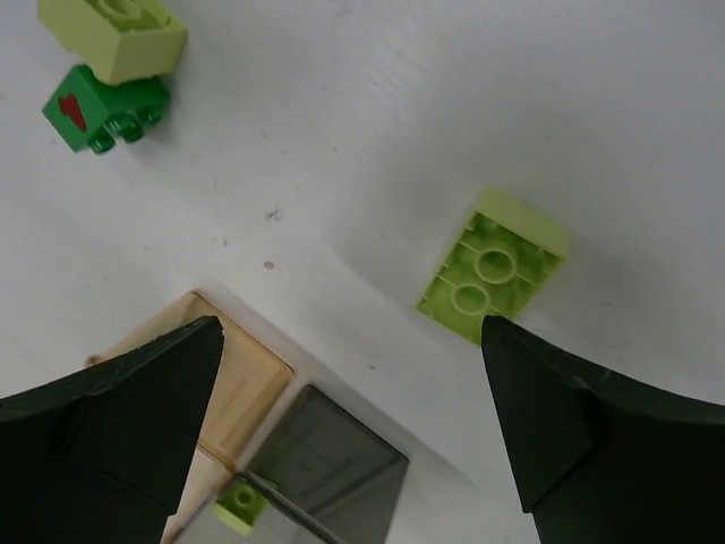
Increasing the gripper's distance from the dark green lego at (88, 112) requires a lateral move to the right.
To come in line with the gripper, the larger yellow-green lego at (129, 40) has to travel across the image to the right.
